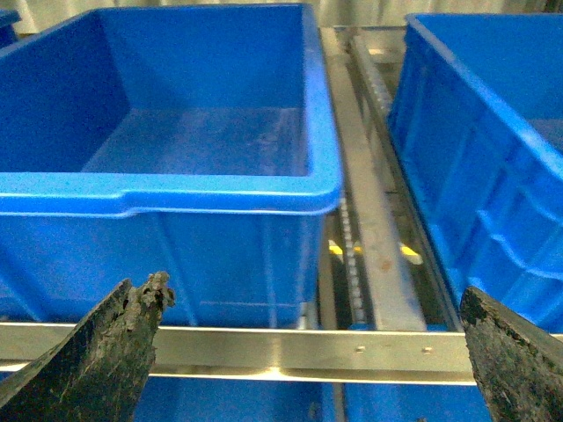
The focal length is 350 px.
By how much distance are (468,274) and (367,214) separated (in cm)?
10.8

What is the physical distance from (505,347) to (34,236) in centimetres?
25.5

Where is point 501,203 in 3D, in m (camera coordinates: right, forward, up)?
(0.167, 0.263, 0.009)

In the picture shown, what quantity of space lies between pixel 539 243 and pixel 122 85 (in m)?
0.65

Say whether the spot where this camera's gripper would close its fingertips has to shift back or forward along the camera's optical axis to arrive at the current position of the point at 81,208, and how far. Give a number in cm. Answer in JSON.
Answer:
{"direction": "forward", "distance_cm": 8.8}

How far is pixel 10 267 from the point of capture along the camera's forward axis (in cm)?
24.3

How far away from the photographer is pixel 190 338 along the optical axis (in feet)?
0.93

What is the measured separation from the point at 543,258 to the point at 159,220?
245 millimetres

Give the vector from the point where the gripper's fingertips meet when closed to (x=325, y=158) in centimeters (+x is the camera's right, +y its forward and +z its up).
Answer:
(1.9, 11.6, 5.7)

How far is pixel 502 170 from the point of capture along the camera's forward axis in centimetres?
26.0

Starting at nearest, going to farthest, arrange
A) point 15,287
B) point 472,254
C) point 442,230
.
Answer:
point 15,287
point 472,254
point 442,230

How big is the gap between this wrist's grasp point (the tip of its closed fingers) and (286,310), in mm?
201

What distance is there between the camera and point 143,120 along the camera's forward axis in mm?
623

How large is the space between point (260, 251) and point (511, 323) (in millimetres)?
169

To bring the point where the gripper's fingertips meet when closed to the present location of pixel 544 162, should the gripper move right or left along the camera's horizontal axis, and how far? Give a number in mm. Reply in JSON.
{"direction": "right", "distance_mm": 157}

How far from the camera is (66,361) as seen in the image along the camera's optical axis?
6.8cm

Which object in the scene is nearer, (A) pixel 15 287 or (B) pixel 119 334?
(B) pixel 119 334

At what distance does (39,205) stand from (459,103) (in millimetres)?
346

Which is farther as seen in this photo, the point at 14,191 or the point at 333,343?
the point at 333,343

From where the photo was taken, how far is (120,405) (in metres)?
0.08

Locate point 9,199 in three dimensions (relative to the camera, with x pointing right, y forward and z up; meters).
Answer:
(-0.147, 0.187, 0.009)

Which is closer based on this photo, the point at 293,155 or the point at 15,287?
the point at 15,287

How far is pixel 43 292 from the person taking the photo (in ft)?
0.89

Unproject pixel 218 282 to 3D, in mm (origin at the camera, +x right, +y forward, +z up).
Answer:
(-47, 260, -50)

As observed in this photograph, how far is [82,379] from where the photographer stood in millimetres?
67

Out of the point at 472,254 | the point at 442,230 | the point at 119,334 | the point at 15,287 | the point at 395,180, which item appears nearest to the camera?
the point at 119,334

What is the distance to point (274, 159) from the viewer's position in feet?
1.73
